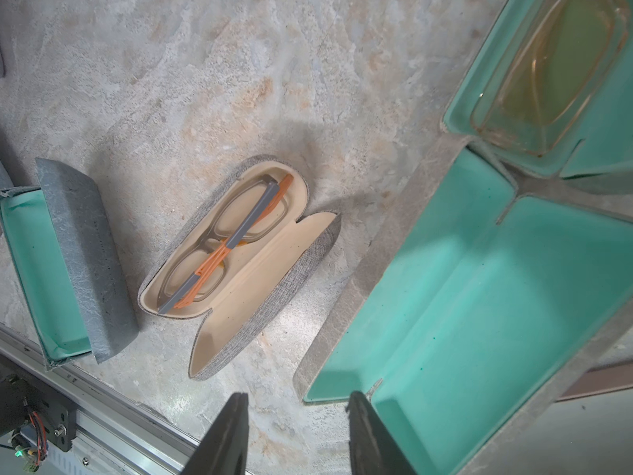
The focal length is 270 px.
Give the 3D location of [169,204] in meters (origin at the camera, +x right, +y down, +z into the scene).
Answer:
(-0.143, -0.029, 0.248)

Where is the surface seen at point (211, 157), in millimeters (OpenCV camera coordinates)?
(-93, -65, 230)

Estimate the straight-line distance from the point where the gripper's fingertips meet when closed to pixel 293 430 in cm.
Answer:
17.7

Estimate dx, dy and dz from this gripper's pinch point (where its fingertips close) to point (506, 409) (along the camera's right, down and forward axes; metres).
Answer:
(0.096, 0.022, 0.037)

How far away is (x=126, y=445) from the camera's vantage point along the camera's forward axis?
11.85 inches

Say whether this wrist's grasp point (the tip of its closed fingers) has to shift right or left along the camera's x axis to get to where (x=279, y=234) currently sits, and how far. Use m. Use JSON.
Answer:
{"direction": "left", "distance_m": 0.024}

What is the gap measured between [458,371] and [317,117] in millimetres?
182

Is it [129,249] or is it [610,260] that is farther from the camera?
[129,249]

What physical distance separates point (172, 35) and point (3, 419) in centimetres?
49.2

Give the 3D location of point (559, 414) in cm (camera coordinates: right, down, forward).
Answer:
(14.9, 10.2, 17.2)

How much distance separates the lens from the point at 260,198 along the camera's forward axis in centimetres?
17.3

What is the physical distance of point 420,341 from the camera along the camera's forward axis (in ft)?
0.617

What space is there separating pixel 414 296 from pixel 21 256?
358 mm

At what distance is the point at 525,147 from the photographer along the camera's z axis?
5.94 inches

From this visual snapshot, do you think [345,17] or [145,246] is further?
[145,246]

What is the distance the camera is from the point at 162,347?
269mm

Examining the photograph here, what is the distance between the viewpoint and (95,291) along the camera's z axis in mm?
213

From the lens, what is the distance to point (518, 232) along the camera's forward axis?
160 millimetres

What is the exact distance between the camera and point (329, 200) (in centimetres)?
20.2

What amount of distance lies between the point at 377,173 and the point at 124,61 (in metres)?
0.260

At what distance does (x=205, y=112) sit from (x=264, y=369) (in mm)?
218

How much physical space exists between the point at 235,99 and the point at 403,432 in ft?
0.852

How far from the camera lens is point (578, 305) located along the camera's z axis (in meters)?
0.123

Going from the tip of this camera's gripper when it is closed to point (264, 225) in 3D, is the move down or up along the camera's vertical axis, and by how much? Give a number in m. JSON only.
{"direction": "up", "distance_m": 0.062}

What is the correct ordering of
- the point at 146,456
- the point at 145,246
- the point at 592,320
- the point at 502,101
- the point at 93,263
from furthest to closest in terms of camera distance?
the point at 146,456
the point at 145,246
the point at 93,263
the point at 502,101
the point at 592,320

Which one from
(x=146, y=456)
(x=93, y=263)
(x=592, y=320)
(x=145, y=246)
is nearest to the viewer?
(x=592, y=320)

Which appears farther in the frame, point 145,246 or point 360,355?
point 145,246
